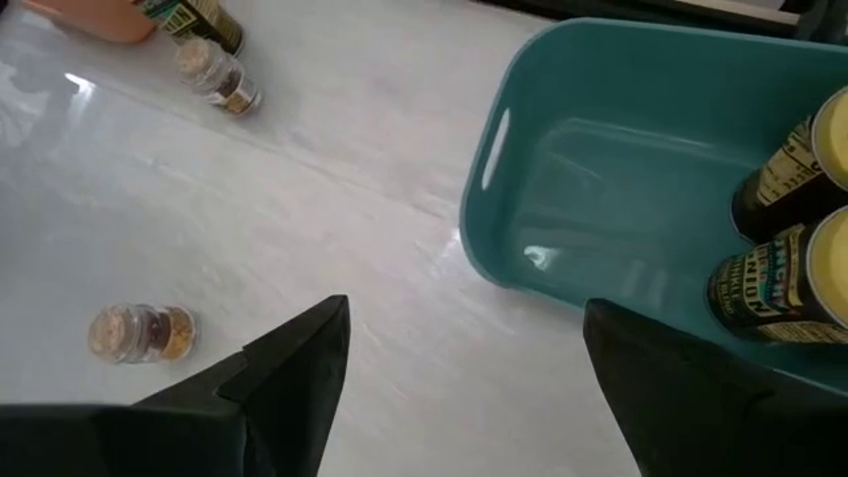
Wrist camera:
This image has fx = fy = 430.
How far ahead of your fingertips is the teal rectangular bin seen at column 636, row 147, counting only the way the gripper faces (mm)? 183
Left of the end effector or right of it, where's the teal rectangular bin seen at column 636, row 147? right
